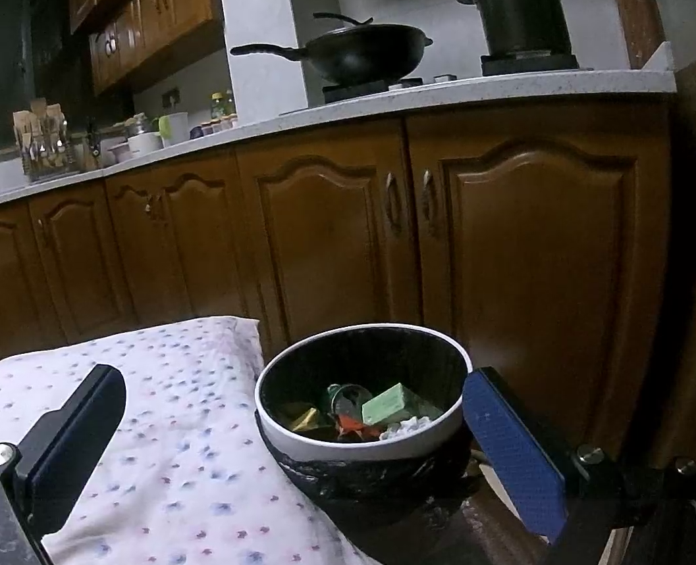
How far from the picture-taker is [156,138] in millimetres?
1551

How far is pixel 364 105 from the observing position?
66.0 cm

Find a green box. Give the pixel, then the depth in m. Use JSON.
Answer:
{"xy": [392, 402], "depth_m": 0.365}

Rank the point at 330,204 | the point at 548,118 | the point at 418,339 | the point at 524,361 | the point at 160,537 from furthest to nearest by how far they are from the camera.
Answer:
the point at 330,204
the point at 524,361
the point at 548,118
the point at 418,339
the point at 160,537

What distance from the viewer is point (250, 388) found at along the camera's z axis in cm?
41.5

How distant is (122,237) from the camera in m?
1.459

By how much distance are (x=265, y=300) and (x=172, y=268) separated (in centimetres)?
45.2

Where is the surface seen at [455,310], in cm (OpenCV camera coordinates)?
(19.9, 5.4, 73.1)

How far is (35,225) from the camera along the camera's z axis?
47.69 inches

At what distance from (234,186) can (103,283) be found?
3.097 ft

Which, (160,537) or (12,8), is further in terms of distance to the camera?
(12,8)

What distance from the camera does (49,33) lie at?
1.542 m

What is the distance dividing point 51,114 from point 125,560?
6.750ft

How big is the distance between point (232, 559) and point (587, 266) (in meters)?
0.601

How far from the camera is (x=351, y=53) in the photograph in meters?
0.839

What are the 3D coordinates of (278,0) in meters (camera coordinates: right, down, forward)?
(-0.188, -0.869, 1.021)

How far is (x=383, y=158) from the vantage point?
2.293 feet

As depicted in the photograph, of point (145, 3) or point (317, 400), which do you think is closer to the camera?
point (317, 400)
